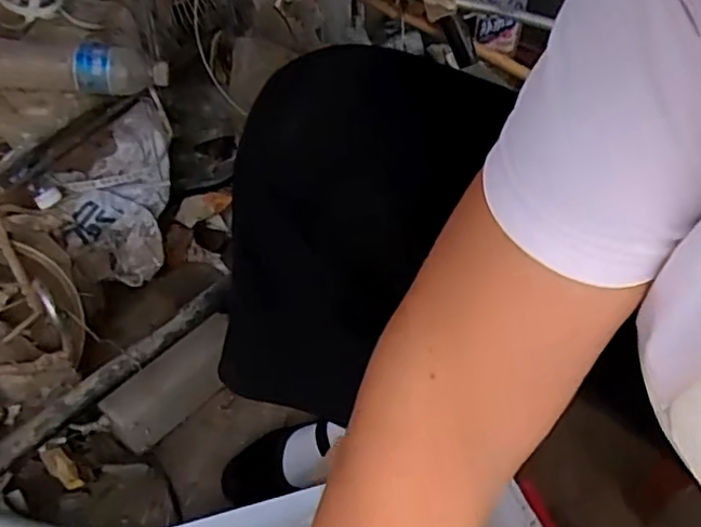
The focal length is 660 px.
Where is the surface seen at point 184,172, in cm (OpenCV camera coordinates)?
(-25.1, -13.7, 100.6)

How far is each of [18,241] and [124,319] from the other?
161mm

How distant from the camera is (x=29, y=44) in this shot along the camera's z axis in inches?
34.70

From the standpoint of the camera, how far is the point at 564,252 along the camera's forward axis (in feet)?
0.758

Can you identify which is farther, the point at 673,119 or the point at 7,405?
the point at 7,405

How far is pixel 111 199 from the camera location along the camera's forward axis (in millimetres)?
903

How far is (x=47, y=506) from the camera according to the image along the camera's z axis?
75.6cm

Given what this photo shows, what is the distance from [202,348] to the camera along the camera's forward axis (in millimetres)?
803

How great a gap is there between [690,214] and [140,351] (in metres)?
0.598

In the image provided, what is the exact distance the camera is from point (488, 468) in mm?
298

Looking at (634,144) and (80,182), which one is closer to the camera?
(634,144)

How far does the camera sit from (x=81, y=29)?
3.087ft

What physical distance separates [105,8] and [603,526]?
944mm

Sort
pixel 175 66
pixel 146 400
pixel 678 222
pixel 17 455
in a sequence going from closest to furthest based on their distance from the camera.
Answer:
pixel 678 222 < pixel 17 455 < pixel 146 400 < pixel 175 66

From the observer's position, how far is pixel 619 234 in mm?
221

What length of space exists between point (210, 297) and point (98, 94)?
1.175 ft

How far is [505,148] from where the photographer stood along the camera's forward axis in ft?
0.836

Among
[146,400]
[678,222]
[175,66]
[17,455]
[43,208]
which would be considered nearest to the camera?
[678,222]

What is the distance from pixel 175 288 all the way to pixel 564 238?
0.702 m

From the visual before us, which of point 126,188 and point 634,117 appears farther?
point 126,188

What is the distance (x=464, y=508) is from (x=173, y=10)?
0.966m

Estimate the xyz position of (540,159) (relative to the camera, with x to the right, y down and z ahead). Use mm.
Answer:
(68, -37, 236)

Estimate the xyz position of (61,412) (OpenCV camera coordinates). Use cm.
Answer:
(-28.7, 14.8, 66.1)
